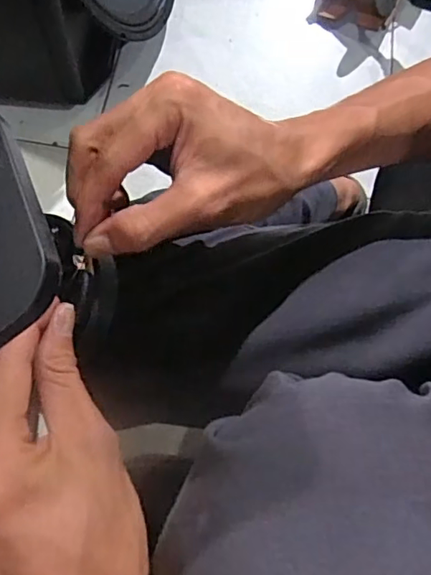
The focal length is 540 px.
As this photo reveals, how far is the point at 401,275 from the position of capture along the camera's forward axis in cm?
36.4

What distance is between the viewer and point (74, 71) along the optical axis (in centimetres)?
61.7

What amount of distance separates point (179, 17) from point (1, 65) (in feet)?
0.952

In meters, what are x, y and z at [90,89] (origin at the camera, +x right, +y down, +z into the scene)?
(-0.166, -0.262, 0.670)

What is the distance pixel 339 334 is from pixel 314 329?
16mm

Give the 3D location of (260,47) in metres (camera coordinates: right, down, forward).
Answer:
(0.067, -0.355, 0.750)

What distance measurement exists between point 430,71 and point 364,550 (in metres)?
0.301

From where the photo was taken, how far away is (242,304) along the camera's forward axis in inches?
12.77

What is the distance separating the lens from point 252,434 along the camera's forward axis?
185 millimetres

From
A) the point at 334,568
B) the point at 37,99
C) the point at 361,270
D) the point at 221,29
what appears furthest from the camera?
the point at 221,29

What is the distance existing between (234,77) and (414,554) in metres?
0.680

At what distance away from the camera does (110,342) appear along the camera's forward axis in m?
0.293

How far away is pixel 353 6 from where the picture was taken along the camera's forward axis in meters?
0.741

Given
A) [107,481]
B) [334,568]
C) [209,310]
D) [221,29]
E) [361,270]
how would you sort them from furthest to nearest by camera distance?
[221,29] → [361,270] → [209,310] → [107,481] → [334,568]

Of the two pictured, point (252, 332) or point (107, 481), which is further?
point (252, 332)

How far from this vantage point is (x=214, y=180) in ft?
0.796

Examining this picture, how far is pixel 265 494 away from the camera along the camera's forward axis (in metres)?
0.172

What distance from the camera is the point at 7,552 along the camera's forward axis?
0.186 metres

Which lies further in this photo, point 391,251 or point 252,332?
point 391,251

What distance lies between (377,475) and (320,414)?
24 millimetres

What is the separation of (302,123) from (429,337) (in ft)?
0.496

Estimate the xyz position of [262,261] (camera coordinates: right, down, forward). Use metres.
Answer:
(0.028, -0.019, 0.339)

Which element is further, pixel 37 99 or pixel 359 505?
pixel 37 99
